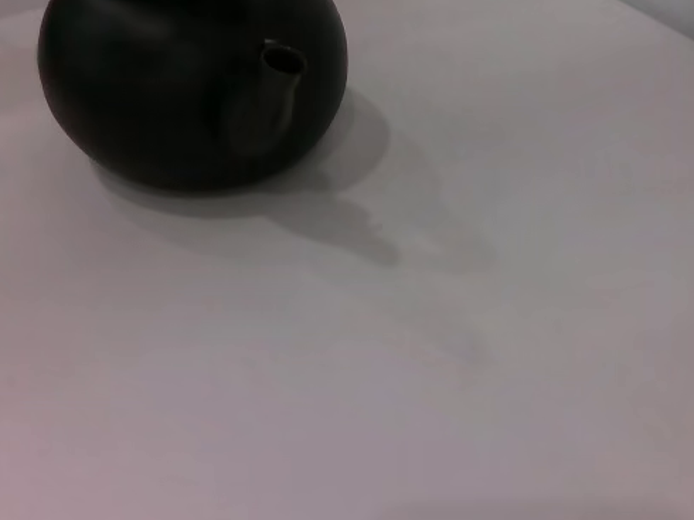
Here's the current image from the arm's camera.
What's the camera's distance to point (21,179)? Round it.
Point (21,179) sits about 39 centimetres away.
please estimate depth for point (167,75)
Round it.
Close to 33 centimetres.
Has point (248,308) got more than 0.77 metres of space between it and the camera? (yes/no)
No.
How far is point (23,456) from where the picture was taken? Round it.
About 28 centimetres from the camera.
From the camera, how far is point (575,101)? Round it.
About 43 centimetres from the camera.
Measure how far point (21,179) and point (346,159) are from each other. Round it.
Around 14 centimetres, point to point.
